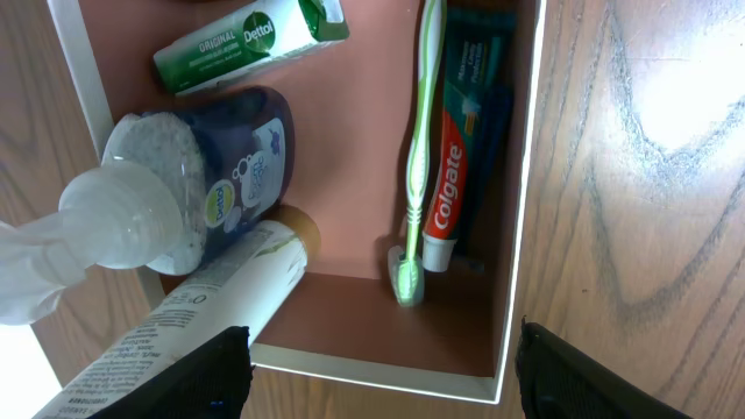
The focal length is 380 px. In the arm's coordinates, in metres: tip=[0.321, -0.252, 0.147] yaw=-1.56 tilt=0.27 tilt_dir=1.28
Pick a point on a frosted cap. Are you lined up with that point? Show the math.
Frosted cap: at (438, 248)
Where the gripper would land: (435, 187)
Offset right in the picture ≈ 0.006 m
Offset up in the picture ≈ -0.035 m
Picture right, in the arm's axes = (cos(yaw), sin(yaw)) = (cos(-1.56), sin(-1.56)) = (0.011, -1.000)
Picture up, in the arm's axes = (-sin(yaw), cos(yaw)) = (1.000, 0.011)
Move = offset right × picture right + offset up × picture up = 0.006 × (0.011, -1.000) + (-0.035) × (1.000, 0.011) = (-0.035, -0.006) m
New position = tip + move = (0.321, -0.252) + (-0.035, -0.006) = (0.286, -0.258) m
Distance to move = √((-0.035)² + (-0.006)²) = 0.036 m
Lined up (within 0.02 m)? 0.036 ≥ 0.02, so no
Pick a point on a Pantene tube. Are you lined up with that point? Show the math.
Pantene tube: at (234, 292)
Where the gripper would land: (435, 187)
Offset right in the picture ≈ -0.084 m
Offset up in the picture ≈ -0.039 m
Picture right, in the arm's axes = (cos(yaw), sin(yaw)) = (cos(-1.56), sin(-1.56)) = (0.011, -1.000)
Picture up, in the arm's axes = (-sin(yaw), cos(yaw)) = (1.000, 0.011)
Move = offset right × picture right + offset up × picture up = -0.084 × (0.011, -1.000) + (-0.039) × (1.000, 0.011) = (-0.040, 0.084) m
New position = tip + move = (0.321, -0.252) + (-0.040, 0.084) = (0.281, -0.168) m
Distance to move = √((-0.040)² + 0.084²) = 0.093 m
Lined up (within 0.02 m)? 0.093 ≥ 0.02, so no
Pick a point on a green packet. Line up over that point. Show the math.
Green packet: at (272, 30)
Where the gripper would land: (435, 187)
Offset right in the picture ≈ -0.071 m
Offset up in the picture ≈ 0.079 m
Picture right, in the arm's axes = (cos(yaw), sin(yaw)) = (cos(-1.56), sin(-1.56)) = (0.011, -1.000)
Picture up, in the arm's axes = (-sin(yaw), cos(yaw)) = (1.000, 0.011)
Move = offset right × picture right + offset up × picture up = -0.071 × (0.011, -1.000) + 0.079 × (1.000, 0.011) = (0.078, 0.072) m
New position = tip + move = (0.321, -0.252) + (0.078, 0.072) = (0.399, -0.180) m
Distance to move = √(0.078² + 0.072²) = 0.106 m
Lined up before moving (within 0.02 m)? 0.106 ≥ 0.02, so no
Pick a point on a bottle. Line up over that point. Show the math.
Bottle: at (184, 185)
Where the gripper would land: (435, 187)
Offset right in the picture ≈ -0.095 m
Offset up in the picture ≈ 0.017 m
Picture right, in the arm's axes = (cos(yaw), sin(yaw)) = (cos(-1.56), sin(-1.56)) = (0.011, -1.000)
Picture up, in the arm's axes = (-sin(yaw), cos(yaw)) = (1.000, 0.011)
Move = offset right × picture right + offset up × picture up = -0.095 × (0.011, -1.000) + 0.017 × (1.000, 0.011) = (0.016, 0.095) m
New position = tip + move = (0.321, -0.252) + (0.016, 0.095) = (0.337, -0.157) m
Distance to move = √(0.016² + 0.095²) = 0.096 m
Lined up before moving (within 0.02 m)? 0.096 ≥ 0.02, so no
